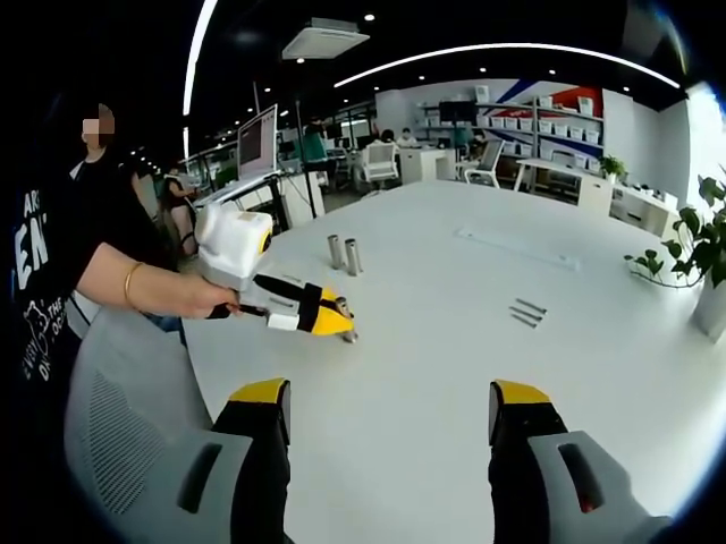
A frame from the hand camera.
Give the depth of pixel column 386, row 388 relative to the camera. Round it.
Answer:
Around 23 centimetres
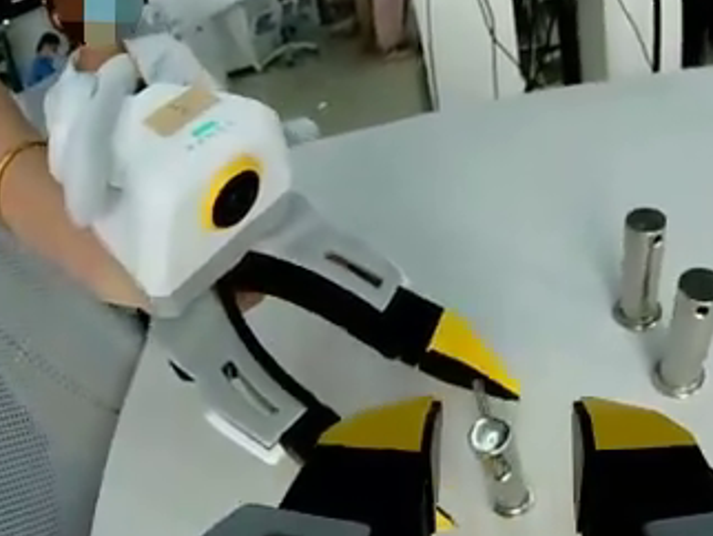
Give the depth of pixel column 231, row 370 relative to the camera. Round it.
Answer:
Around 17 centimetres
